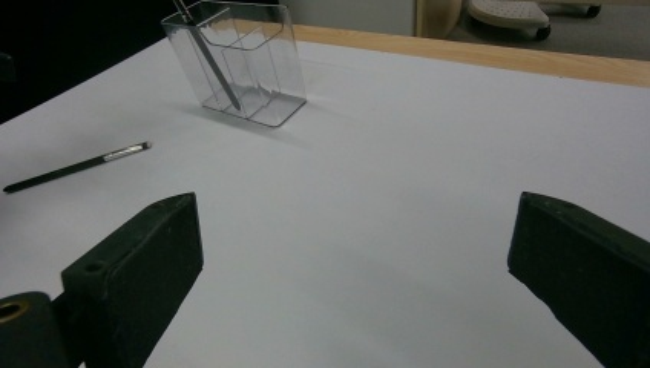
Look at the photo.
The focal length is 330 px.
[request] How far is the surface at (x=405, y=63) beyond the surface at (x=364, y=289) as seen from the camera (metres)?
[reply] The surface at (x=405, y=63) is 0.193m farther back.
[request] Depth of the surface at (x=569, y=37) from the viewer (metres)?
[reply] Close to 1.586m.
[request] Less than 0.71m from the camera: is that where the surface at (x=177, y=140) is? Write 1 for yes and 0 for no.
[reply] 1
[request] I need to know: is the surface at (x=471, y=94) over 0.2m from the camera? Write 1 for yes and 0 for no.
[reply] 1
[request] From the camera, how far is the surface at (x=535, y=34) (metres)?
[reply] Approximately 1.643m.
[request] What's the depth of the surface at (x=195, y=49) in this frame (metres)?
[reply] Roughly 0.329m.
